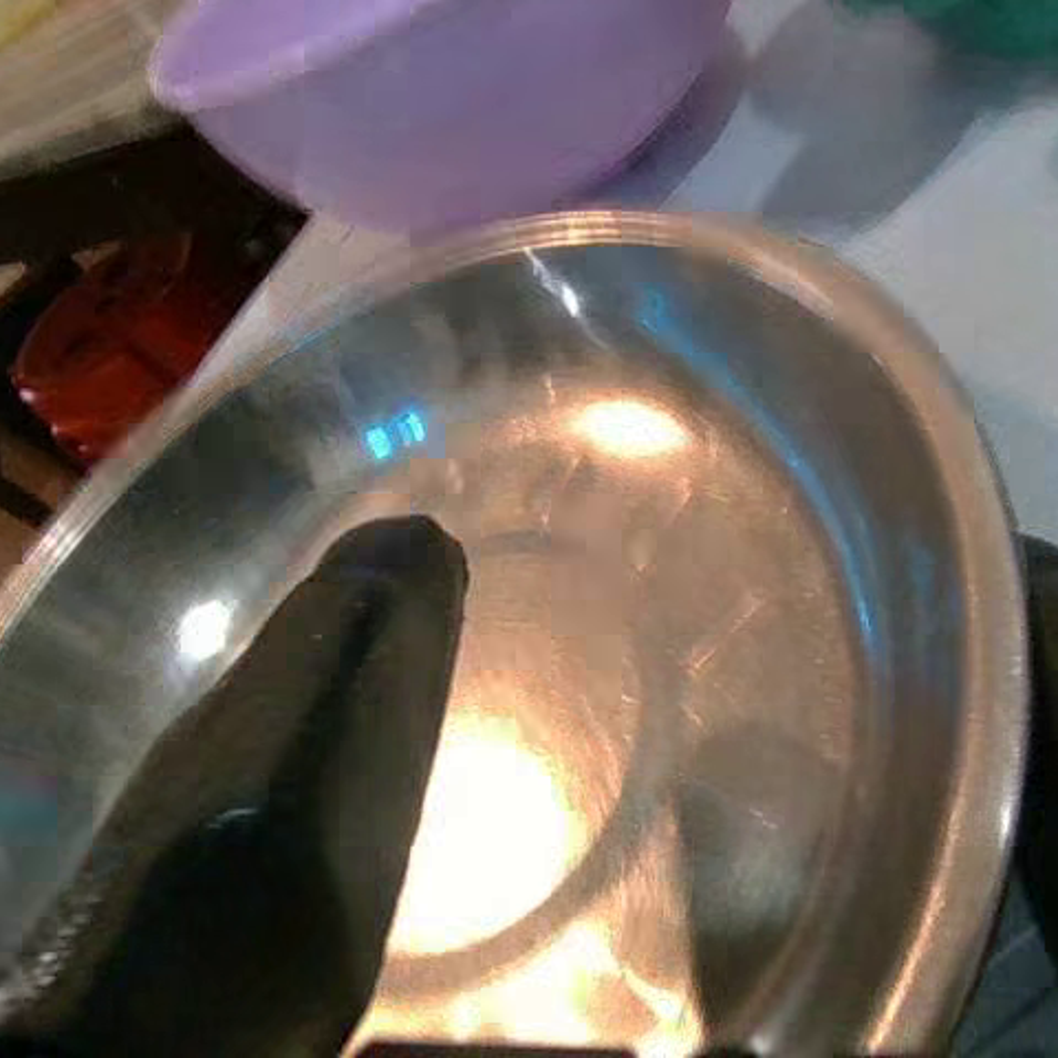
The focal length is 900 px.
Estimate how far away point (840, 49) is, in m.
0.204
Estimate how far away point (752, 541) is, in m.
0.129
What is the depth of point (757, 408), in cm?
13.0
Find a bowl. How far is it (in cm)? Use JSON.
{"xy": [397, 115], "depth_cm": 16.1}
